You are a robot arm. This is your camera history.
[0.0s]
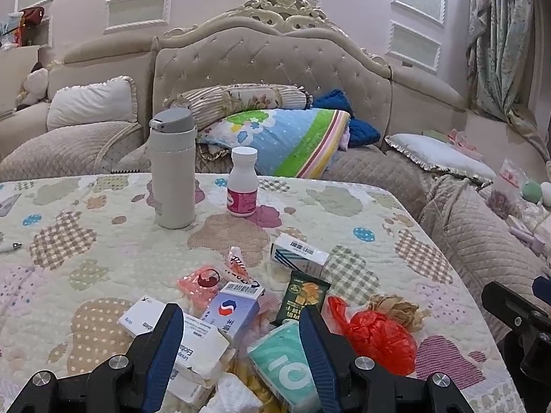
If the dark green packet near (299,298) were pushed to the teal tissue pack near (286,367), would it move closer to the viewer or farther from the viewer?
Closer.

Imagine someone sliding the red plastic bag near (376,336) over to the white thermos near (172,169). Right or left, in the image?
Left.

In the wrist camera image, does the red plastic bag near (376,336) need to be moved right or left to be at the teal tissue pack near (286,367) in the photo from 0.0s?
Left.

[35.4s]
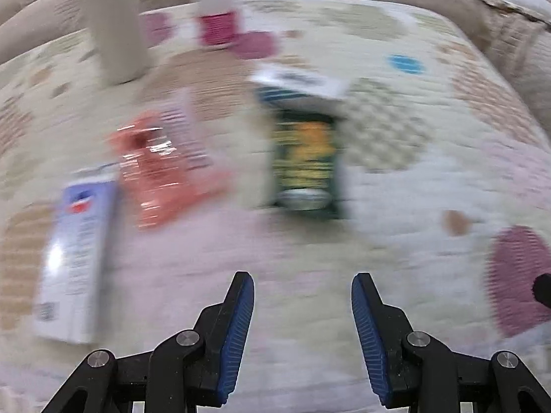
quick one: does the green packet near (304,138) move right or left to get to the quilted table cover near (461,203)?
Right.

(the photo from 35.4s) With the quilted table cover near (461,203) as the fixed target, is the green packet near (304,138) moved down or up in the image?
Down.

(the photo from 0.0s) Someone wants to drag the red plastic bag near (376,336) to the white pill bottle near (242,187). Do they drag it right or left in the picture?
Left.

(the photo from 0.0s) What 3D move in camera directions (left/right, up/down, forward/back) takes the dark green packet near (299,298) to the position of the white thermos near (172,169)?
Left: 15.7 centimetres / up: 16.0 centimetres / forward: 4.8 centimetres.

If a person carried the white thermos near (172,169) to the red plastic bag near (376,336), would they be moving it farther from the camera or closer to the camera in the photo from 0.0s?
Closer.

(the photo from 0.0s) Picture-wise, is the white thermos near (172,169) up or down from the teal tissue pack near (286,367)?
Up.

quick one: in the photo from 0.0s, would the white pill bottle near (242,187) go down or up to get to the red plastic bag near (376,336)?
Down.

